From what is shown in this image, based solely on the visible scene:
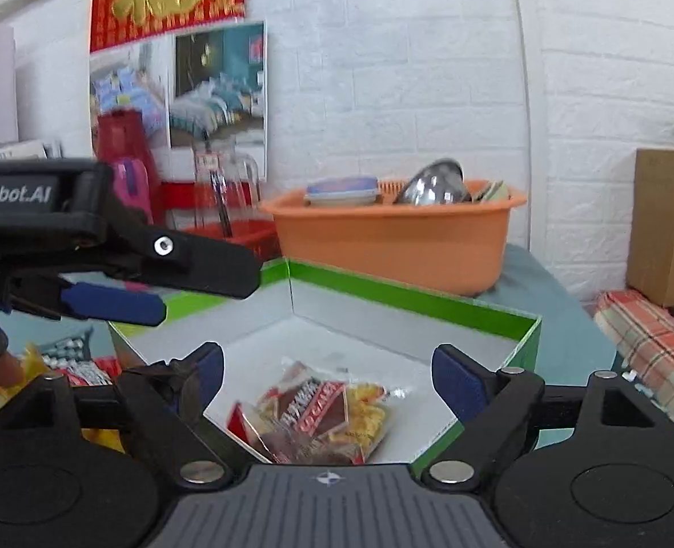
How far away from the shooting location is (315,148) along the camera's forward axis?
2.107ft

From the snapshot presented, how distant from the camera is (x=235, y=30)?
582 mm

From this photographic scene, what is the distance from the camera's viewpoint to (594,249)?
622 millimetres

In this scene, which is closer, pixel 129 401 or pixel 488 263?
pixel 129 401

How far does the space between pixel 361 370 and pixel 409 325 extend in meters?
0.054

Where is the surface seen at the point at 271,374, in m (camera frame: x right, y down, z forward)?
(-0.055, 0.086, 0.354)

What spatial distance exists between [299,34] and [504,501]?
2.215ft

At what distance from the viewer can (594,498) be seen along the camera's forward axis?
4.6cm

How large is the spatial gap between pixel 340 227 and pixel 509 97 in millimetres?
367

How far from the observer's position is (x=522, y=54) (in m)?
0.546

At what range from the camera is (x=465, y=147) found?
61.0 cm

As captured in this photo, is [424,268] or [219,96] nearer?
[424,268]

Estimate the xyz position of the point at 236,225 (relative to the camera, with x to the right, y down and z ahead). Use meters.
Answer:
(-0.155, -0.074, 0.638)

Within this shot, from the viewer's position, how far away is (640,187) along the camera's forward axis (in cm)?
55.4

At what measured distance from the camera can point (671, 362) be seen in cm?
38.8

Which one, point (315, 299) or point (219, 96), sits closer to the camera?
point (315, 299)

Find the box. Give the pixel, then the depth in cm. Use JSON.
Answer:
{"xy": [413, 299], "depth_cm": 32.7}

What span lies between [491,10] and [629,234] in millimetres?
434
